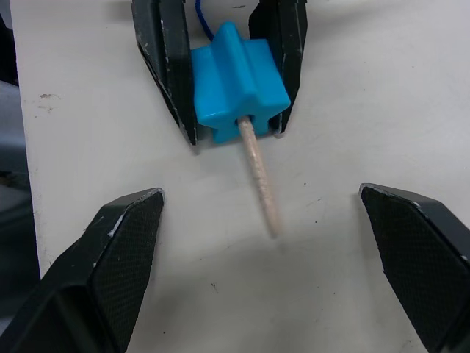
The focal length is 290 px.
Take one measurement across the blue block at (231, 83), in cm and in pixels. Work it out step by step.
Actual span ≈ 3.1 cm
Opposite edges: (194, 98), (275, 66)
Apparent span = √((275 − 194)² + (98 − 66)²) = 87 px
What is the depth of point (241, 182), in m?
0.111
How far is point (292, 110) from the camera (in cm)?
12.5
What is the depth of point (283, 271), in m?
0.101
